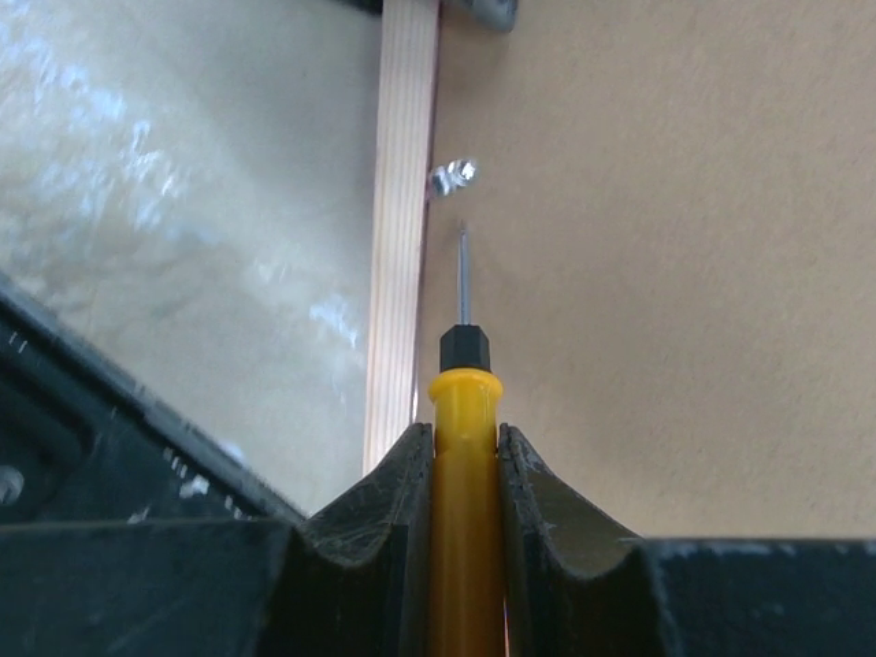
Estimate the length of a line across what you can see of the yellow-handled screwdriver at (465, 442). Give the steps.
Physical size ≈ 1.4 cm
Edge pixels: (434, 442), (496, 442)
Apparent size = 496 − 434 = 62 px
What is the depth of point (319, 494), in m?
0.232
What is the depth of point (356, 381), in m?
0.219
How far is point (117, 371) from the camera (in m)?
0.218
